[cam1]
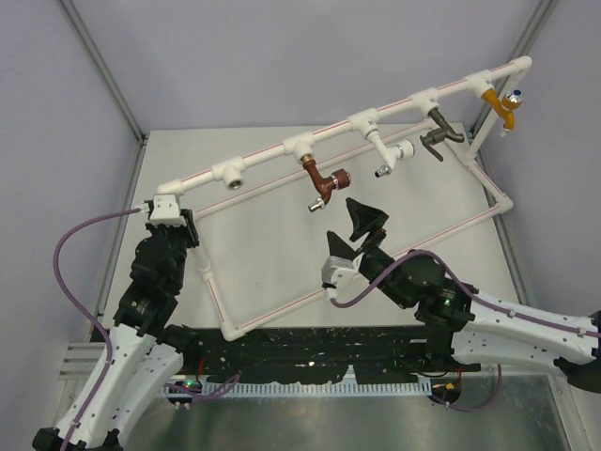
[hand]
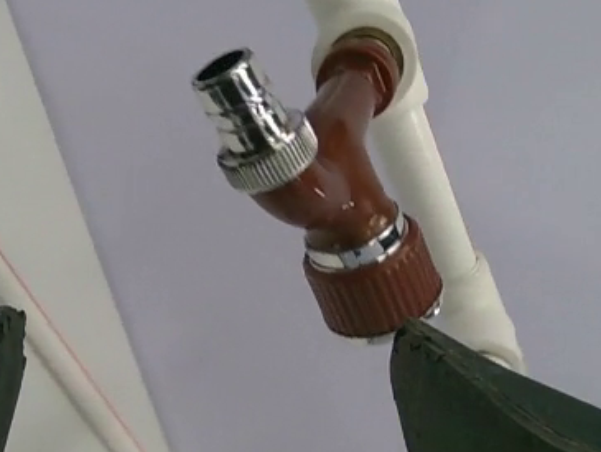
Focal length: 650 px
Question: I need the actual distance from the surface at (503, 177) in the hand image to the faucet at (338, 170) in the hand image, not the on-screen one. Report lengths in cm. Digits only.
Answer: 53.3

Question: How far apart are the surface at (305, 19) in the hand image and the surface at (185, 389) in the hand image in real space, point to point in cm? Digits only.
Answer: 44.2

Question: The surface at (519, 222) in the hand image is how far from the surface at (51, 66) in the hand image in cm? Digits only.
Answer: 55.3

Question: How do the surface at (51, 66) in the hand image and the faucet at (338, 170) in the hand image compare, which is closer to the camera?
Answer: faucet at (338, 170) in the hand image

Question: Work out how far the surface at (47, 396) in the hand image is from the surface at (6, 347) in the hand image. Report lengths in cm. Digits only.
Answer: 48.9

